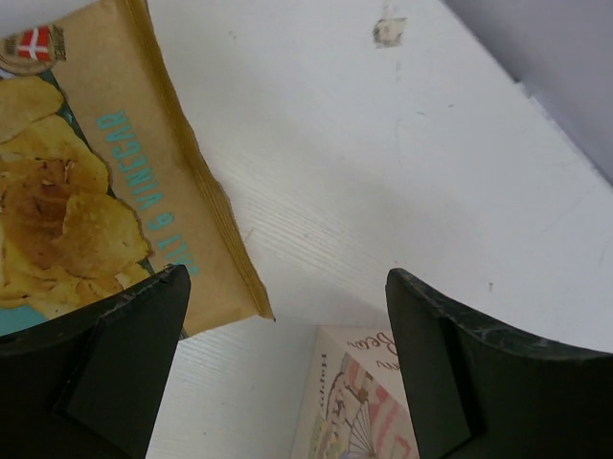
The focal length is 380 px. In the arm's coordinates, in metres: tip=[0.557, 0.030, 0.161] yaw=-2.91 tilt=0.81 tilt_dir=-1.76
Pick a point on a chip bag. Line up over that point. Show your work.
Chip bag: at (111, 195)
Where the gripper would land: (237, 241)
Offset right in the image: about -0.065 m
Offset up in the image: about 0.030 m
Image right, in the arm's axes = (cos(yaw), sin(yaw)) = (cos(-2.91), sin(-2.91)) = (-0.973, -0.230)
Image up, in the arm's axes = (-sin(yaw), cos(yaw)) = (0.230, -0.973)
Move = offset right * image right + offset up * image up = -0.065 * (-0.973, -0.230) + 0.030 * (0.230, -0.973) = (0.070, -0.014) m
New position = tip + move = (0.557, 0.030) + (0.070, -0.014) = (0.627, 0.016) m
Length of the move = sqrt(0.070^2 + (-0.014)^2) = 0.071 m
Already lined up (within 0.02 m)? 0.071 >= 0.02, so no
